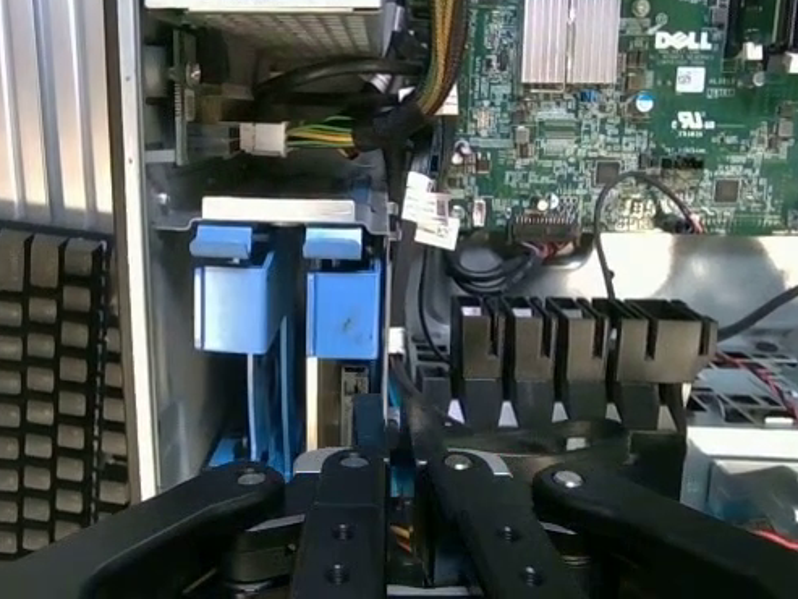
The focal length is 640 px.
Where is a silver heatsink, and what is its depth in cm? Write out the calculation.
Location: (568, 38)
Endpoints: (523, 37), (617, 41)
Size in the image = sqrt((617 - 523)**2 + (41 - 37)**2) = 94 px
Real size ~ 4.3 cm
Distance = focal length * real size / size in the image = 640 * 4.3 / 94 = 29.3 cm
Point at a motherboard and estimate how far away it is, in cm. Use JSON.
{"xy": [638, 41], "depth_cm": 30.1}
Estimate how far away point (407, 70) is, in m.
0.238
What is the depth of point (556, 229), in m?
0.315
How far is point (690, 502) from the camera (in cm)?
25.2
